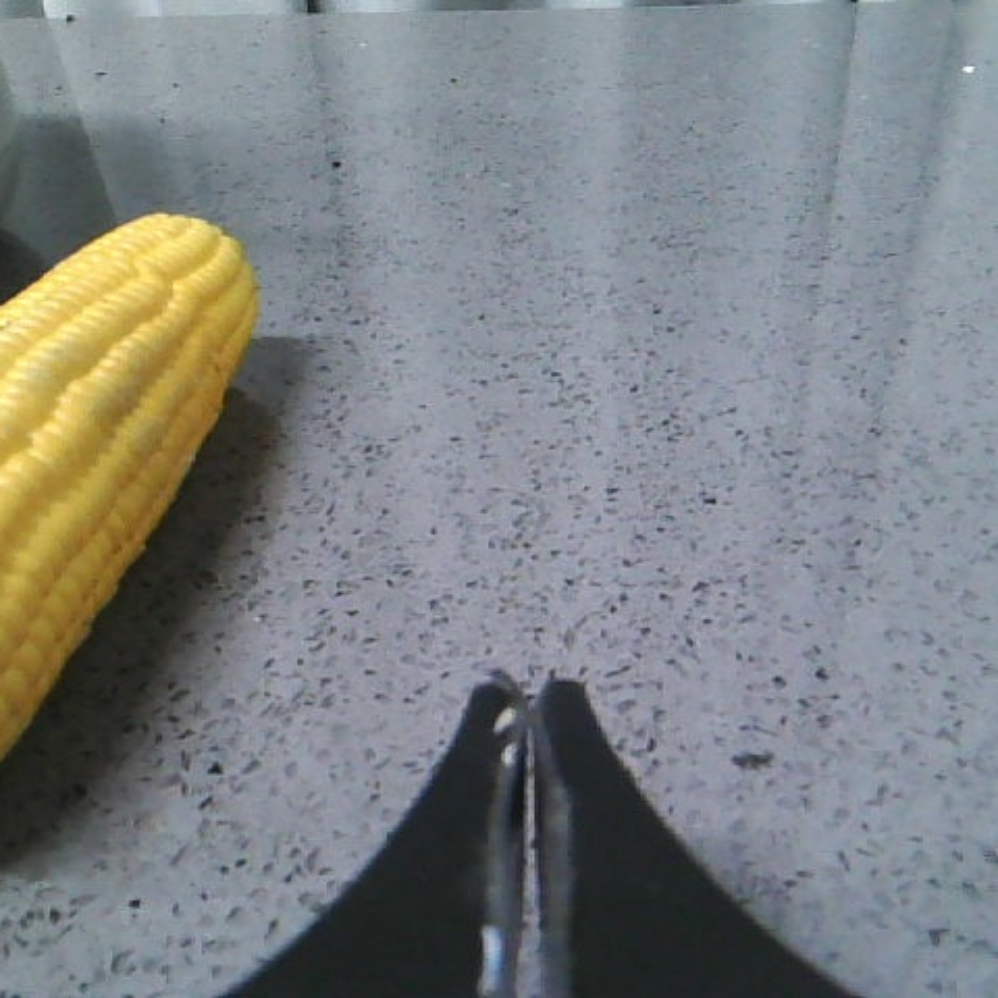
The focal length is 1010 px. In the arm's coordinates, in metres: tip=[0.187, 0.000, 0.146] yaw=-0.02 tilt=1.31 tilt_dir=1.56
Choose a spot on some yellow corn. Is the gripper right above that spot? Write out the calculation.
Yellow corn: at (21, 468)
Going straight down, the gripper lands at: (548, 938)
Gap right in the picture ≈ -0.076 m
Gap up in the picture ≈ 0.053 m
Picture right, in the arm's axes = (cos(yaw), sin(yaw)) = (cos(-0.02), sin(-0.02)) = (1.000, -0.020)
Picture up, in the arm's axes = (-sin(yaw), cos(yaw)) = (0.020, 1.000)
Move = gap right × picture right + gap up × picture up = -0.076 × (1.000, -0.020) + 0.053 × (0.020, 1.000) = (-0.075, 0.055) m
Goal = tip + move = (0.187, 0.000) + (-0.075, 0.055) = (0.112, 0.055) m
Distance to move = √((-0.075)² + 0.055²) = 0.093 m
Lined up (within 0.02 m)? 0.093 ≥ 0.02, so no
